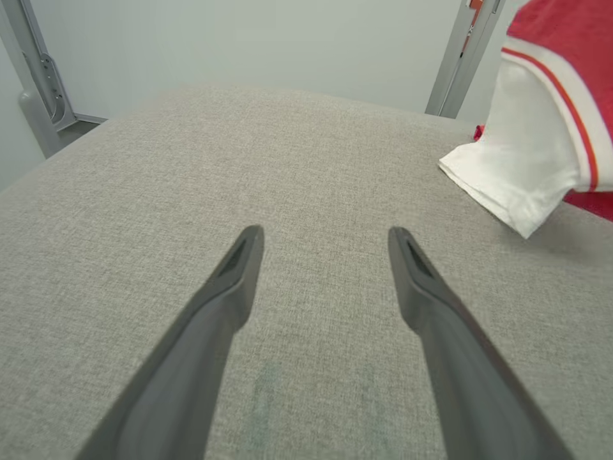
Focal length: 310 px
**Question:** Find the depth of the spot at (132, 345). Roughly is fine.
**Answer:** 16 cm.

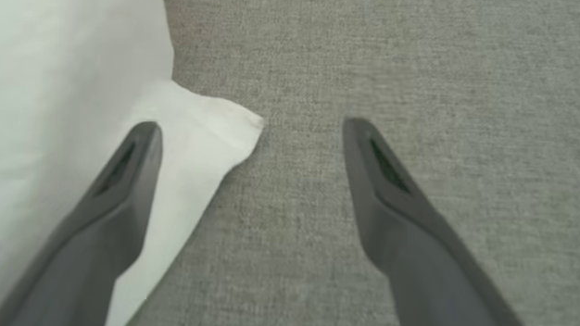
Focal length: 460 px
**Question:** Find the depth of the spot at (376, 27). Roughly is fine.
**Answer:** 17 cm.

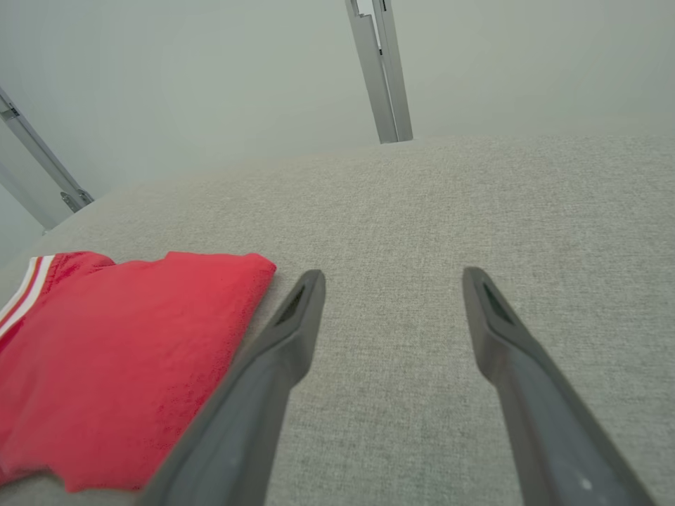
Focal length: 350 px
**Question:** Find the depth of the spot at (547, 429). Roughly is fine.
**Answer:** 6 cm.

